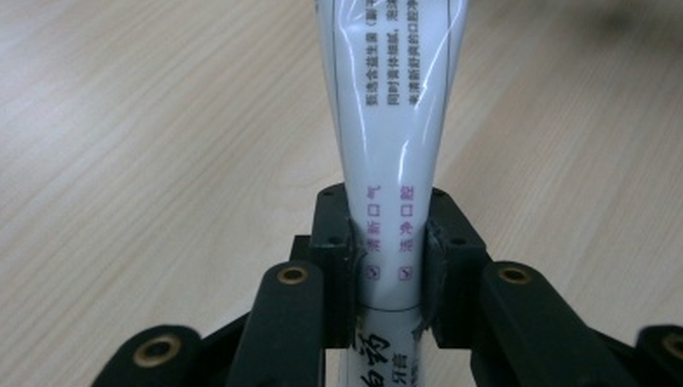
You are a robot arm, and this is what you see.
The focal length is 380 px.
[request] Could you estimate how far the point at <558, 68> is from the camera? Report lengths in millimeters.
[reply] 234 millimeters.
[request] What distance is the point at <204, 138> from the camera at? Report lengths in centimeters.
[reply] 22.5 centimeters.
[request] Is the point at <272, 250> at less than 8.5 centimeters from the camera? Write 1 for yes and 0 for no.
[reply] 0
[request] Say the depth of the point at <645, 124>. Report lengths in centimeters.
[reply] 21.6 centimeters.
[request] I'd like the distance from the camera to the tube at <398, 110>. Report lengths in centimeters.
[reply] 6.8 centimeters.
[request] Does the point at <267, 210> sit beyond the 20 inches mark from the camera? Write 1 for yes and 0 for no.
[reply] 0
